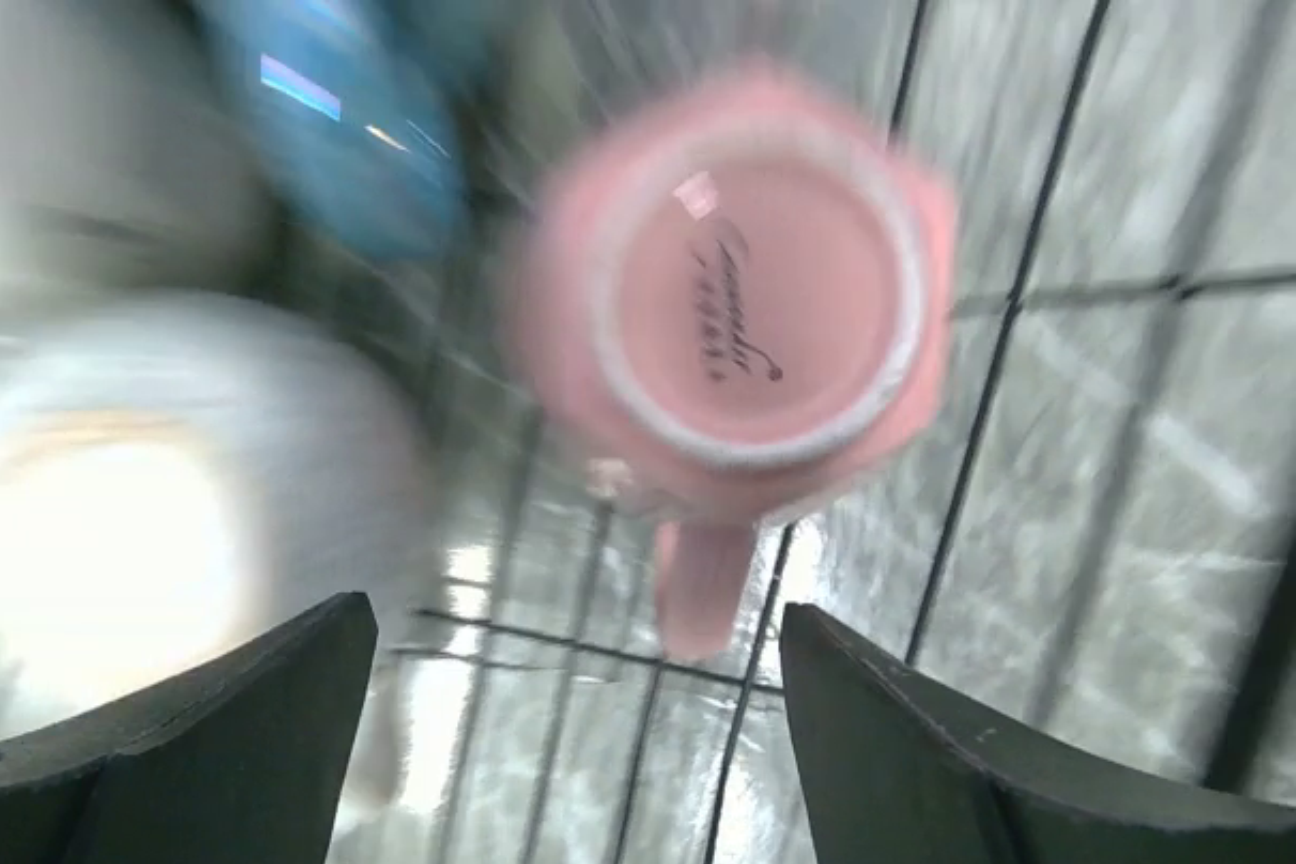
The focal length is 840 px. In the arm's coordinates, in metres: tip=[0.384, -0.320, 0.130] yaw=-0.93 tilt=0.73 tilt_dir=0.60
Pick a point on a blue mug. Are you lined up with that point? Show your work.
Blue mug: at (351, 127)
Where the gripper would land, going straight down: (580, 519)
Gap right in the image ≈ -0.036 m
Gap up in the image ≈ 0.082 m
Image right, in the arm's axes = (cos(yaw), sin(yaw)) = (cos(-0.93), sin(-0.93)) = (0.598, -0.802)
Image up, in the arm's axes = (-sin(yaw), cos(yaw)) = (0.802, 0.598)
Move = gap right * image right + gap up * image up = -0.036 * (0.598, -0.802) + 0.082 * (0.802, 0.598) = (0.044, 0.078) m
Goal = tip + move = (0.384, -0.320) + (0.044, 0.078) = (0.428, -0.242) m
Distance to move = sqrt(0.044^2 + 0.078^2) = 0.090 m
Lined up (within 0.02 m)? 0.090 >= 0.02, so no
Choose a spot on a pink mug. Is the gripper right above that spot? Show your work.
Pink mug: at (732, 289)
Where the gripper would land, going straight down: (580, 519)
Gap right in the image ≈ 0.022 m
Gap up in the image ≈ 0.055 m
Image right, in the arm's axes = (cos(yaw), sin(yaw)) = (cos(-0.93), sin(-0.93)) = (0.598, -0.802)
Image up, in the arm's axes = (-sin(yaw), cos(yaw)) = (0.802, 0.598)
Move = gap right * image right + gap up * image up = 0.022 * (0.598, -0.802) + 0.055 * (0.802, 0.598) = (0.057, 0.015) m
Goal = tip + move = (0.384, -0.320) + (0.057, 0.015) = (0.441, -0.305) m
Distance to move = sqrt(0.057^2 + 0.015^2) = 0.059 m
Lined up (within 0.02 m)? 0.059 >= 0.02, so no
